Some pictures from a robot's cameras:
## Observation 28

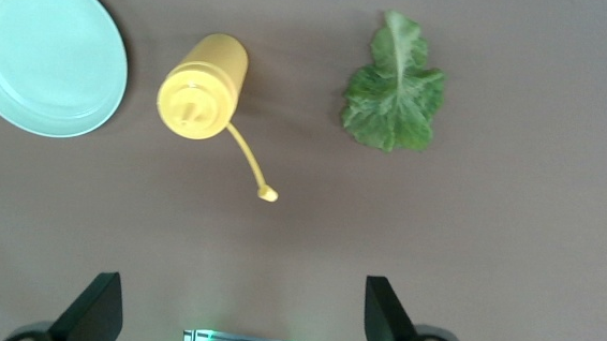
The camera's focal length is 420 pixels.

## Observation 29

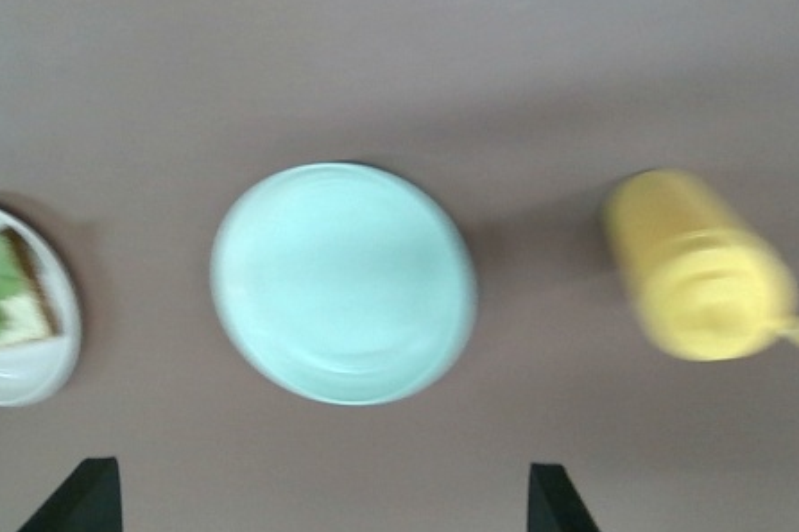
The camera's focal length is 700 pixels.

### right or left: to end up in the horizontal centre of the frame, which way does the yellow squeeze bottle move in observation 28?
Right.

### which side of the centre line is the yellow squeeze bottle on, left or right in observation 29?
Right.

